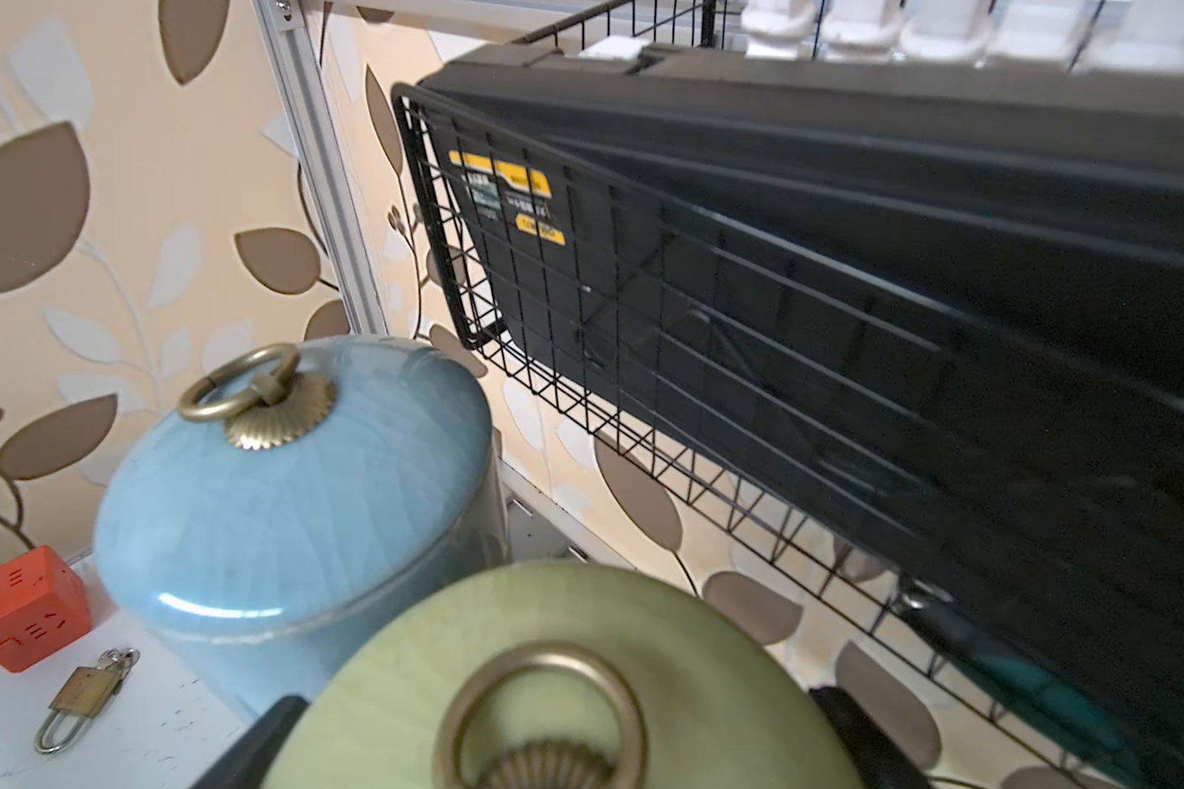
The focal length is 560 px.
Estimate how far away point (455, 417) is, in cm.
11.4
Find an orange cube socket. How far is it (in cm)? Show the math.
Pixel: (27, 613)
Opposite edges: (2, 565), (47, 655)
Size in pixels = √((47 − 2)² + (655 − 565)²) = 101 px
Real size ≈ 8.1 cm
Distance from the camera = focal length × real size / size in pixels = 560 × 8.1 / 101 = 44.9 cm
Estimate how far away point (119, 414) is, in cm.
59.6
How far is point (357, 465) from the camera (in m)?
0.104
